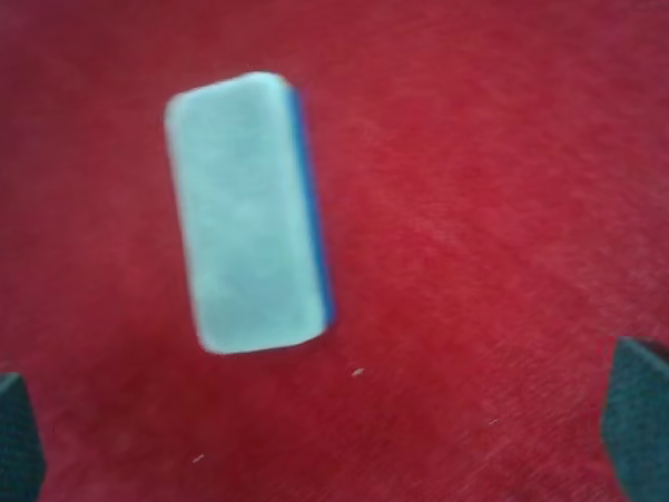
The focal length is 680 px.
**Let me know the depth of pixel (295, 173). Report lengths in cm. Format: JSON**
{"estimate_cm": 27.4}

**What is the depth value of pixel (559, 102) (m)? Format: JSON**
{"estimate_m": 0.262}

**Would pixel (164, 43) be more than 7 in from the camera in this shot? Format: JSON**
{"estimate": true}

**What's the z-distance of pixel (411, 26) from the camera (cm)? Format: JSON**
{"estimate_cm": 27.9}

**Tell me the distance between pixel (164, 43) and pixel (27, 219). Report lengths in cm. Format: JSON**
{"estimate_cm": 11.4}

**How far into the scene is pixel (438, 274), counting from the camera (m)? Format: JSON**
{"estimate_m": 0.281}

